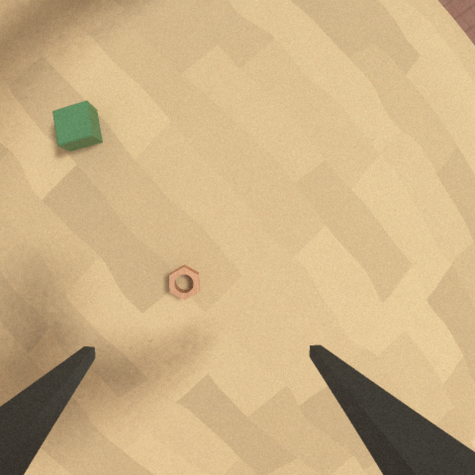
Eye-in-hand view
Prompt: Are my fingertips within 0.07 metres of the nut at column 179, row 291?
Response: No.

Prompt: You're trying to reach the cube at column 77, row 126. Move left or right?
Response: left

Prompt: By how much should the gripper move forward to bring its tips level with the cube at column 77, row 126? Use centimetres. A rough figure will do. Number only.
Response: 8

